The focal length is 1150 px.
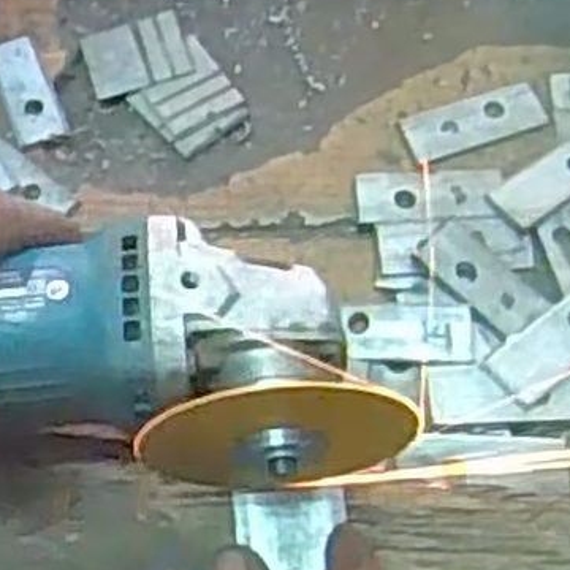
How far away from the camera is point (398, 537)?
0.420m

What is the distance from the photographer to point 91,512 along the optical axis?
422 millimetres

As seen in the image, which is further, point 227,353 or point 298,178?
point 298,178

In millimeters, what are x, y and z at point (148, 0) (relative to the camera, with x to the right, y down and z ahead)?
(-71, -148, 585)

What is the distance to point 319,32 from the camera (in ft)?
1.916

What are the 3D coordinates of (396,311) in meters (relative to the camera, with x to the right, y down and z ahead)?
(0.047, 0.010, 0.490)

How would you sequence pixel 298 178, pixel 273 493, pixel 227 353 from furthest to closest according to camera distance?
pixel 298 178
pixel 273 493
pixel 227 353

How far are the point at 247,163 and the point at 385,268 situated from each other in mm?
86

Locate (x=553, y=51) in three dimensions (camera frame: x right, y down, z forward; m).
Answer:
(0.131, -0.114, 0.559)

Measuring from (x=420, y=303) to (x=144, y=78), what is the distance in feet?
0.587

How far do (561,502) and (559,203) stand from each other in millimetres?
145

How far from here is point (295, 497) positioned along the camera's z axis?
1.381 ft

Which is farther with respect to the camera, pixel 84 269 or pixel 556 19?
pixel 556 19

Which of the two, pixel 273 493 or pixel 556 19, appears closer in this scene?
pixel 273 493

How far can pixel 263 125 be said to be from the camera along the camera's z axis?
0.555m

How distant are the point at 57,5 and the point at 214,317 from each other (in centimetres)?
27.1

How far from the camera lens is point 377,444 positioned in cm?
40.8

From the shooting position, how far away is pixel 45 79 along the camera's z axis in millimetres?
548

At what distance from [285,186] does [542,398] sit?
147 millimetres

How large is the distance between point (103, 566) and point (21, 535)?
0.105ft

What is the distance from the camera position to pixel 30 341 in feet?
1.204

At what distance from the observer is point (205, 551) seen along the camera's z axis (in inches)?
16.36

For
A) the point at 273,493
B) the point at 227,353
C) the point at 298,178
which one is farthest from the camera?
the point at 298,178
